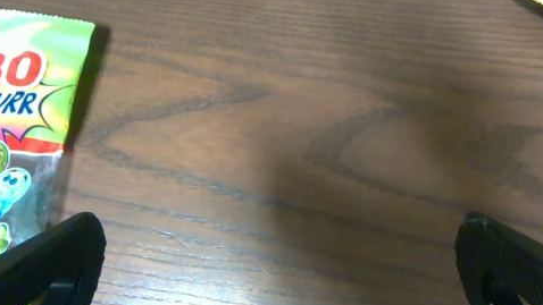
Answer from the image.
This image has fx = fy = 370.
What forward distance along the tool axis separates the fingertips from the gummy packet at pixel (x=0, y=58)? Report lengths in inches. About 5.2 in along the axis.
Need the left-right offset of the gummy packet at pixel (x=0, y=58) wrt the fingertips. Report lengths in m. Looks like 0.161 m to the left.
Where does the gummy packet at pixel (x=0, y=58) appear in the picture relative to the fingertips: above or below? In the picture, the gummy packet at pixel (x=0, y=58) is above the fingertips.
